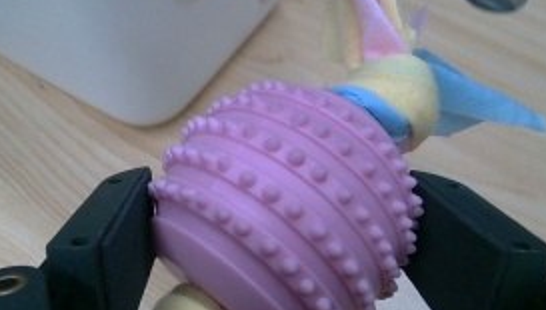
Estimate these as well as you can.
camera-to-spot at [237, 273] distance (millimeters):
73
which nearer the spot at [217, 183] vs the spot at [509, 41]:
spot at [217, 183]
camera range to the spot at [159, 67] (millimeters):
226
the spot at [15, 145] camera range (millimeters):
268
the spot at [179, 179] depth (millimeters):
82
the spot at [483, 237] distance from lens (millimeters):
75
